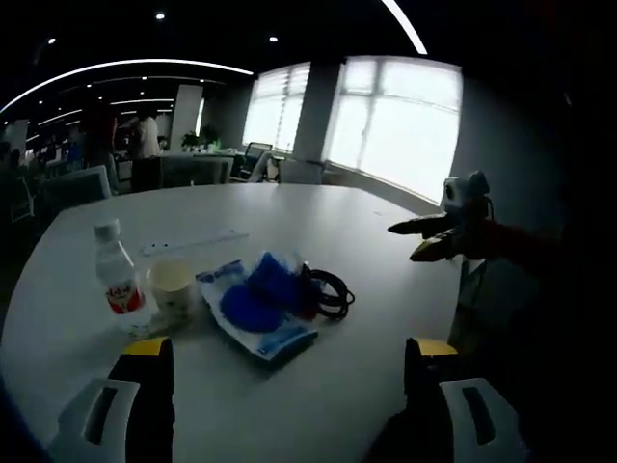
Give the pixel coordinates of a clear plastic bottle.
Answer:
(116, 275)

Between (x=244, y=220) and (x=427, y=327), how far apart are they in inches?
22.42

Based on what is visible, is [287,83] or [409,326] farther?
[287,83]

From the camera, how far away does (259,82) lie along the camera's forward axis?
3524 mm

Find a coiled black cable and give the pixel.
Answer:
(330, 292)

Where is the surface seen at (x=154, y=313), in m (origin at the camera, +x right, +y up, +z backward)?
(-0.210, -0.100, -0.228)

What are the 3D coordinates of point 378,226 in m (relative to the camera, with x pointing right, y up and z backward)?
(0.305, 0.071, -0.764)

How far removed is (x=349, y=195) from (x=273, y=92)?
12.064 feet

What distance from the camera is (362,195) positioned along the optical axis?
1.197 meters

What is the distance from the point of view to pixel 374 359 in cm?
26.8

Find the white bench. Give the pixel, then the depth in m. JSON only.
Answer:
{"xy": [366, 222], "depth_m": 0.781}

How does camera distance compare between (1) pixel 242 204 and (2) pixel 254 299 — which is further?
(1) pixel 242 204

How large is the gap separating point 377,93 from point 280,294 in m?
2.917

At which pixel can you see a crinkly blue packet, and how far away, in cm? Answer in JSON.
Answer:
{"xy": [258, 304], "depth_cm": 33.1}

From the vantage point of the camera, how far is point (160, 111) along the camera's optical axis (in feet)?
12.341

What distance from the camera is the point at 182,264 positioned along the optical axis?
272mm

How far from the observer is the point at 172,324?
0.257 m

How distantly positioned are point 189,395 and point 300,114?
3719mm

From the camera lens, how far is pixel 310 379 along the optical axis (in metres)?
0.231

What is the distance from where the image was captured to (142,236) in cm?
43.7

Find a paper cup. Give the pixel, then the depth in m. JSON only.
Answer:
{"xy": [174, 289], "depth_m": 0.227}
